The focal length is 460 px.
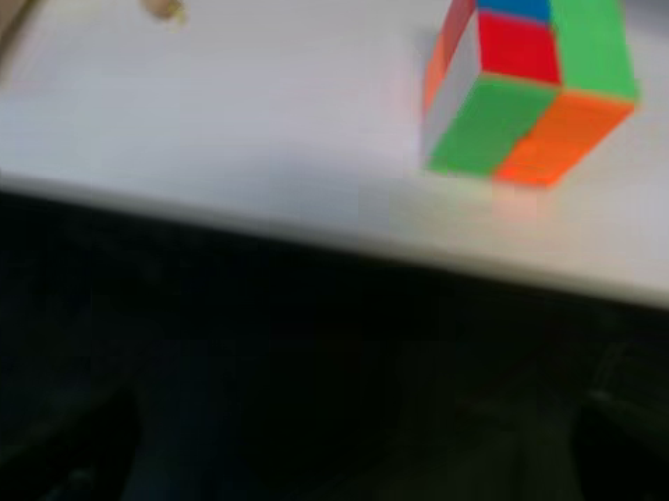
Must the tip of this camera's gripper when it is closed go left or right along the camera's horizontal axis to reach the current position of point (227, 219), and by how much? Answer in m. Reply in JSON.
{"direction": "left", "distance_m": 0.040}

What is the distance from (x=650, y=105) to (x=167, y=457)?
267 mm

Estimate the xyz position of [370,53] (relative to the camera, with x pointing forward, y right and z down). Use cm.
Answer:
(18.8, 1.5, -8.1)

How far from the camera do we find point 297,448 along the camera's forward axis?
0.206 metres

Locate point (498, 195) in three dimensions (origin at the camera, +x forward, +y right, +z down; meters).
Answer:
(0.168, 0.061, -0.021)

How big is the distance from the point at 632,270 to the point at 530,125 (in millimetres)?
72

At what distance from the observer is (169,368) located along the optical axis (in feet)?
0.703

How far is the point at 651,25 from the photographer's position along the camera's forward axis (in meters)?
0.223

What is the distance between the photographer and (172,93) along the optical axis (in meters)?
0.167

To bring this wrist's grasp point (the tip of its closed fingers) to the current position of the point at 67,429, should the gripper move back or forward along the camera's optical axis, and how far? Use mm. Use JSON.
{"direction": "back", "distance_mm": 21}

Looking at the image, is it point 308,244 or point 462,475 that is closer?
point 308,244

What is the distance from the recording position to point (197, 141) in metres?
0.160

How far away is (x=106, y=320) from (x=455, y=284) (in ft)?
0.580

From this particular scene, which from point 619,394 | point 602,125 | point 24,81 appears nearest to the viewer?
point 602,125

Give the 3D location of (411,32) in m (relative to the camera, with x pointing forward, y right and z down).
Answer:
(0.196, 0.034, -0.094)

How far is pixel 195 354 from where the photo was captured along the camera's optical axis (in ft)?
0.715

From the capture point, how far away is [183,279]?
232 millimetres

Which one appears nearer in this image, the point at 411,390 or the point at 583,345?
the point at 411,390

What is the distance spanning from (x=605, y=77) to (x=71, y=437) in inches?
6.13

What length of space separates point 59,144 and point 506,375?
22.0 centimetres

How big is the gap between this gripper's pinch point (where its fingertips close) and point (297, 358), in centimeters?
12.8

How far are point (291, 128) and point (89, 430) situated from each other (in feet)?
0.391

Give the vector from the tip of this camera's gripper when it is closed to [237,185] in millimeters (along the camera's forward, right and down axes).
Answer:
(57, -37, -53)

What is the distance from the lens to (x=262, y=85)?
174mm

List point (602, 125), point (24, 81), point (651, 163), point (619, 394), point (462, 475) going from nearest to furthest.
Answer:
1. point (602, 125)
2. point (24, 81)
3. point (651, 163)
4. point (462, 475)
5. point (619, 394)

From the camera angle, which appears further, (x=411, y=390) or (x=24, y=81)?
(x=411, y=390)

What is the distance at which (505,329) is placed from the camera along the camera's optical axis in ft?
0.793
